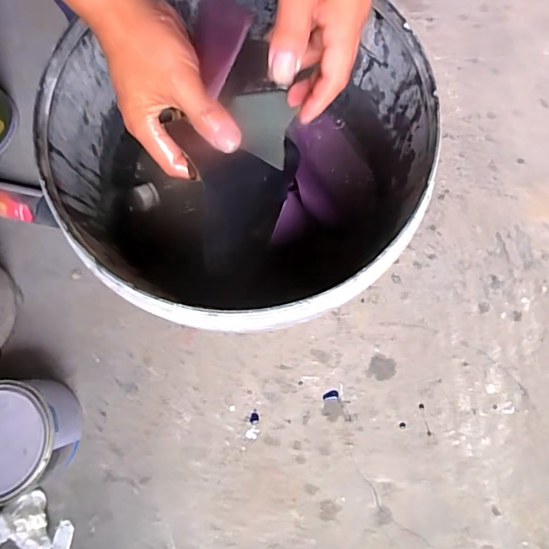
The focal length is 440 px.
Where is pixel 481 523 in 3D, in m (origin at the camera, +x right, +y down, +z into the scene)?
(0.278, 0.325, 0.628)

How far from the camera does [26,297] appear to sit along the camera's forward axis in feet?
2.201

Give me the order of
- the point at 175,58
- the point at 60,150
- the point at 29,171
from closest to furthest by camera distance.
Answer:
1. the point at 175,58
2. the point at 60,150
3. the point at 29,171

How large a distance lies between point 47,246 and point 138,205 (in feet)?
0.906

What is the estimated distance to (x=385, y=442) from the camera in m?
0.642

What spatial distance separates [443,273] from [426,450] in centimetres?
25.2

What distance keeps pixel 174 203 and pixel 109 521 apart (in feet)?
1.414

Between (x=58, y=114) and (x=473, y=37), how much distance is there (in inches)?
29.93

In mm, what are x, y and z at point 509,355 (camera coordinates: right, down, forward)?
(348, 114, 663)

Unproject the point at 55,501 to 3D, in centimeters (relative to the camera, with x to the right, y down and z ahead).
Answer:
(-28.4, 28.9, 62.5)

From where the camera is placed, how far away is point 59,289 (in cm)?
68.3

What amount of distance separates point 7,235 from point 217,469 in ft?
1.503

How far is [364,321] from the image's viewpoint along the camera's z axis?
66.7 centimetres

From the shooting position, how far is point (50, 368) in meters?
0.653

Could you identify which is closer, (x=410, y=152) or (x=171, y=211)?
(x=410, y=152)

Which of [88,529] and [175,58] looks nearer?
[175,58]

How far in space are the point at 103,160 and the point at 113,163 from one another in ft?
0.076

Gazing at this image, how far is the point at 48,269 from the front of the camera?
0.685 meters

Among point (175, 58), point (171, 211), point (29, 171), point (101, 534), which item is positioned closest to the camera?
point (175, 58)

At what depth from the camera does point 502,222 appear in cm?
70.5

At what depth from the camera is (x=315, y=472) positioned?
2.089 ft

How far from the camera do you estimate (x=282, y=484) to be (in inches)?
24.82
